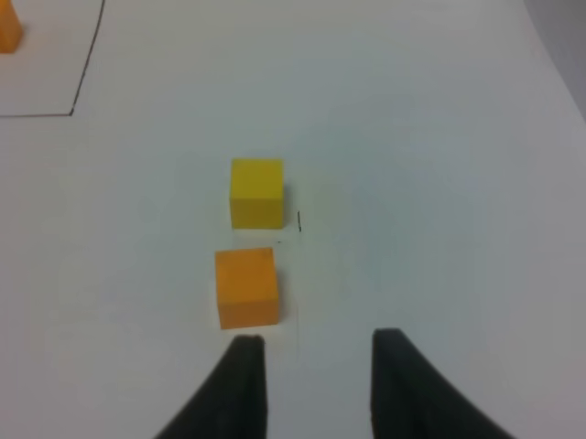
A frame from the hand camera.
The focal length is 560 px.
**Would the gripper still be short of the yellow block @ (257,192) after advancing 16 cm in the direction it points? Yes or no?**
yes

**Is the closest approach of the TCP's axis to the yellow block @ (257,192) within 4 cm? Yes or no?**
no

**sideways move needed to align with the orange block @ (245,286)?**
left: 2.8 cm

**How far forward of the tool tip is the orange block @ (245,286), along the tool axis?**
21.6 cm

